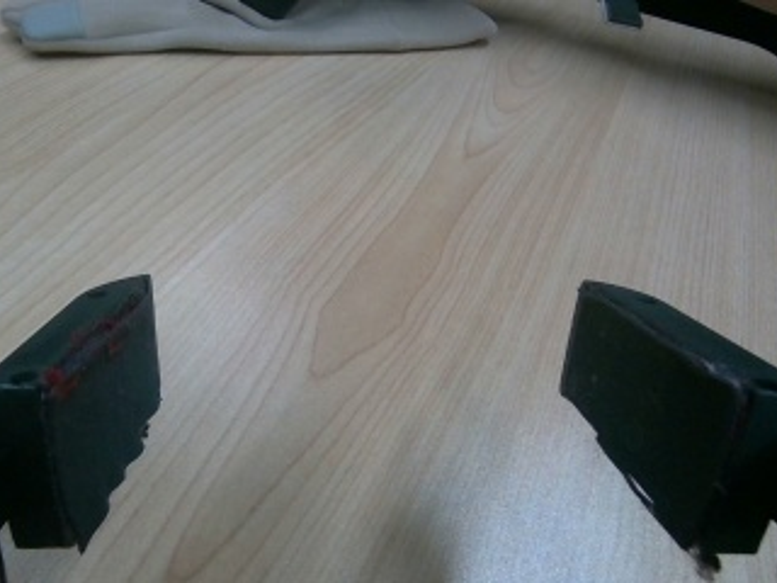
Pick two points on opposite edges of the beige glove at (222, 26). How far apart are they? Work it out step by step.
Actual size ≈ 25.2 cm
Opposite edges: (6, 26), (494, 26)
Size in the image = 494 − 6 = 488 px
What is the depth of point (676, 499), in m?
0.07
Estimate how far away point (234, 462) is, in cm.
12.6
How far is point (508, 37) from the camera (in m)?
0.31
